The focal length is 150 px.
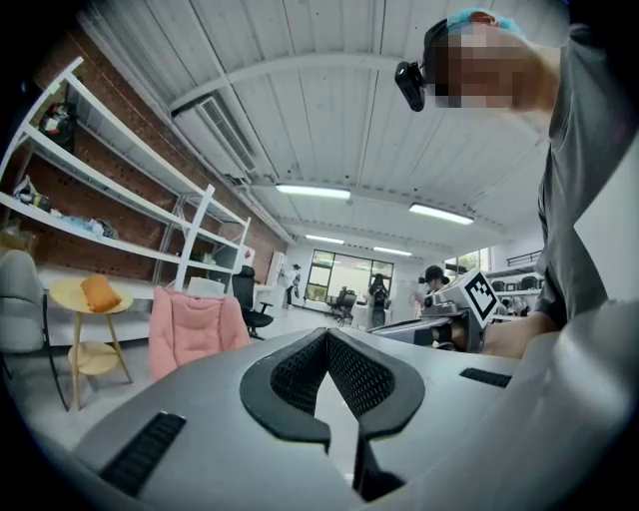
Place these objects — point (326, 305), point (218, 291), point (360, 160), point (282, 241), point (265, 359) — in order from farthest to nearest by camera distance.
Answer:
point (282, 241) → point (326, 305) → point (360, 160) → point (218, 291) → point (265, 359)

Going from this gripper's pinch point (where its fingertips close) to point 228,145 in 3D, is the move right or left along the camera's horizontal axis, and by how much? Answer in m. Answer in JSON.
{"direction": "left", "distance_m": 1.306}

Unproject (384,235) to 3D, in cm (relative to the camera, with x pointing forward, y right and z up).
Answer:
(439.9, 185.2, 61.3)

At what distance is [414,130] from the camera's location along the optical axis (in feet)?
4.146

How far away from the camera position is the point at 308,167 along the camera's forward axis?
230.9cm

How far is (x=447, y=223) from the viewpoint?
288.7cm

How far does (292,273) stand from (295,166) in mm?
3730

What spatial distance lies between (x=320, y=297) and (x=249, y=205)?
390.7 cm

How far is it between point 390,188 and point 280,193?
7.746 ft

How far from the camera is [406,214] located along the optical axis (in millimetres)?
3044

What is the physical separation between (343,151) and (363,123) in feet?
1.702

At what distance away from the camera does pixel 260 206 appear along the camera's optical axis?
3.173 m

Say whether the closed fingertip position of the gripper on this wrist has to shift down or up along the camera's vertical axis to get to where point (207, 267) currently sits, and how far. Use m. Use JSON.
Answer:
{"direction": "down", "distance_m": 0.128}

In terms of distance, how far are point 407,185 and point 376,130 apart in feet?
3.691

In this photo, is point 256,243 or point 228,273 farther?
point 256,243

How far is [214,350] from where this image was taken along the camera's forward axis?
0.814 m

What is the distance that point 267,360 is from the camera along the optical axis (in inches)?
2.38

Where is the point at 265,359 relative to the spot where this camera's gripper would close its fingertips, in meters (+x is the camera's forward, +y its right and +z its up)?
(-0.049, -0.036, 0.003)

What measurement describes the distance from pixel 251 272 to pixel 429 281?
251.8cm

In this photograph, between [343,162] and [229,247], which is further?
[229,247]

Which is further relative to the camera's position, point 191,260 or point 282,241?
point 282,241

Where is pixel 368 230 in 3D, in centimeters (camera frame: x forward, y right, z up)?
(435.5, 133.3, 74.7)

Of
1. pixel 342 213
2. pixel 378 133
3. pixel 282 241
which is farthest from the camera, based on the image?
pixel 282 241

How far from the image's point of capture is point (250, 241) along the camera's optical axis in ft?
12.409

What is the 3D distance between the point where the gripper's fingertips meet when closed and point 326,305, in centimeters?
556.1

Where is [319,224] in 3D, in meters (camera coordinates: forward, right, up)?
(4.591, -0.154, 0.960)

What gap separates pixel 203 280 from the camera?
65.81 inches
